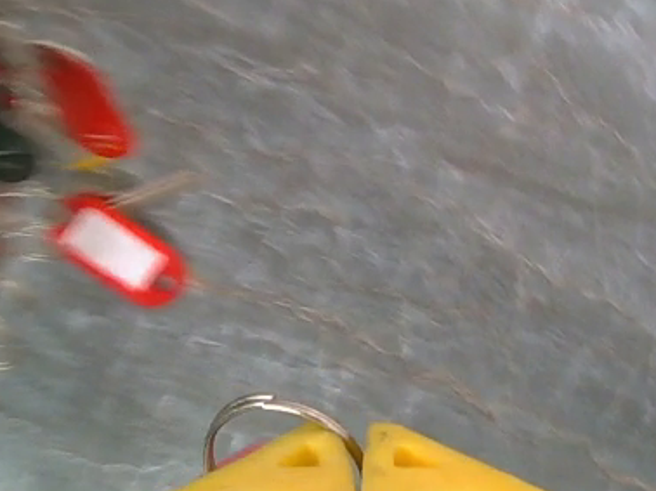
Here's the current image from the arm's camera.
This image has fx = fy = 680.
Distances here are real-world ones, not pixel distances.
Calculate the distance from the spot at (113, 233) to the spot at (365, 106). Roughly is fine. around 107 millimetres
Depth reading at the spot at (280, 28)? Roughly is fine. around 277 millimetres
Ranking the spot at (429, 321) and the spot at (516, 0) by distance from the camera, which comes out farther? the spot at (516, 0)
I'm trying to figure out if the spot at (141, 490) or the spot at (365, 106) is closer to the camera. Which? the spot at (141, 490)
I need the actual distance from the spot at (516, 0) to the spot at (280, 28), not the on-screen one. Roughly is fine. around 104 millimetres
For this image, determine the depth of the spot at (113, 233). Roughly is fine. around 233 millimetres
